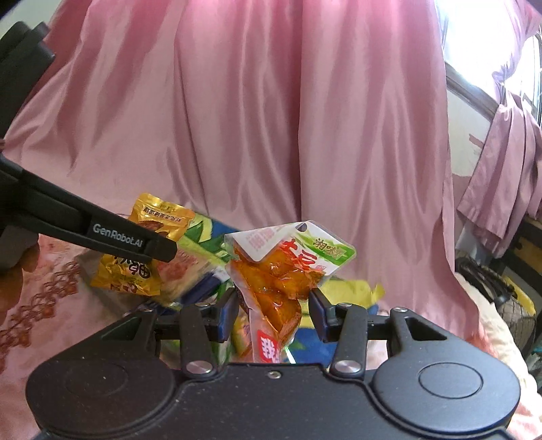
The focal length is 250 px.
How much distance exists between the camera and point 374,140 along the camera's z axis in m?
0.453

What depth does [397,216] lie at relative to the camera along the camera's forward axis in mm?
465

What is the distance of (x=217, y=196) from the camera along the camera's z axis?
0.532 metres

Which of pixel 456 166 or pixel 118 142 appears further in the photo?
pixel 456 166

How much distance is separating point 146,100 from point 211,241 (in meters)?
0.387

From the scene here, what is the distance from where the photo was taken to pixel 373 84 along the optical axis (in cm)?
41.7

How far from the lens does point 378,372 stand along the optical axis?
0.053 meters

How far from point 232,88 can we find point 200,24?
162mm

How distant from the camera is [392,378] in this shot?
4.9cm

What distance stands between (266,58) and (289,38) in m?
0.076

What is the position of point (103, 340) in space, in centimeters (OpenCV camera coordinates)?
(-5.3, 3.3, 6.0)

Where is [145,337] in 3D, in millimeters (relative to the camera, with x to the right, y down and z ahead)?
(-40, 32, 67)

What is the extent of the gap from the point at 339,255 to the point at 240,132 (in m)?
0.431

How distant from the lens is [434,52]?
327 mm

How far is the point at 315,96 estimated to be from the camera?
41.0 centimetres

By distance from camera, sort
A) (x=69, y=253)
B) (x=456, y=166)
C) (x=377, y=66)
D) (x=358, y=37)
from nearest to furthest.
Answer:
(x=69, y=253) → (x=358, y=37) → (x=377, y=66) → (x=456, y=166)

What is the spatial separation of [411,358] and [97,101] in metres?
0.673

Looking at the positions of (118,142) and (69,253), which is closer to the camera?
(69,253)

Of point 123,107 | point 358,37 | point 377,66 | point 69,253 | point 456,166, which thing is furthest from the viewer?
point 456,166

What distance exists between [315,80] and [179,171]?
357 mm

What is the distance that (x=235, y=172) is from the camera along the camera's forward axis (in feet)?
1.706

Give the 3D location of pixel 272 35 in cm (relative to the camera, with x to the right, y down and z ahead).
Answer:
(-0.3, -42.2, 41.7)

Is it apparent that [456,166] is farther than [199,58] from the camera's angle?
Yes
